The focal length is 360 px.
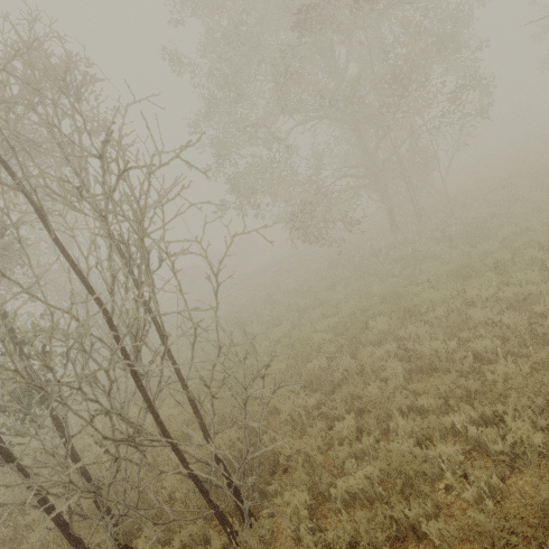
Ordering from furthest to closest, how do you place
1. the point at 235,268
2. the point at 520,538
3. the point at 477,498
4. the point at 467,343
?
the point at 235,268
the point at 467,343
the point at 477,498
the point at 520,538

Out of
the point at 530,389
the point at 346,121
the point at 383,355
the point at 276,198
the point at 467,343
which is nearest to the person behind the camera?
the point at 530,389

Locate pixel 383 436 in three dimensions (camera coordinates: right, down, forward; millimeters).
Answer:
(1647, 2466, 5314)

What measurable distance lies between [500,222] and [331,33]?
8.06 metres

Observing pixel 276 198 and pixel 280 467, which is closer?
pixel 280 467

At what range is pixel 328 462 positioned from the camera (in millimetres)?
5278

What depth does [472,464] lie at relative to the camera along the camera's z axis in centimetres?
423

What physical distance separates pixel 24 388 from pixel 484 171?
86.0 feet

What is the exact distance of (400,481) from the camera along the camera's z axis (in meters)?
3.79

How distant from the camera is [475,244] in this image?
10880 millimetres

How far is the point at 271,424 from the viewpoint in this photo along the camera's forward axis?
6.95m

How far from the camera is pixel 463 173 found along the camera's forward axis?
27.7 m

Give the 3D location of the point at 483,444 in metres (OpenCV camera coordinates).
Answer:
(2.52, 2.07, 4.28)

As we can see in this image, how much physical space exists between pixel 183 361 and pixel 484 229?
10813 millimetres

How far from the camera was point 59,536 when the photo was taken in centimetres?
589

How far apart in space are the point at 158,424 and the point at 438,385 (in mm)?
3696

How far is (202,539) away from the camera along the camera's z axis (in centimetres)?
459

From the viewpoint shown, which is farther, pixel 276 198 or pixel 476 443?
pixel 276 198

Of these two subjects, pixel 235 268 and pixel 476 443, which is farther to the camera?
pixel 235 268

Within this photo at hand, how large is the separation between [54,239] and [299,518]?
4.44 metres

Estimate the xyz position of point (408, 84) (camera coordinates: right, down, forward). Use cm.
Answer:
(470, -663, 1328)

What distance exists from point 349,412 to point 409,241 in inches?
371

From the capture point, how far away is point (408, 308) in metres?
8.39
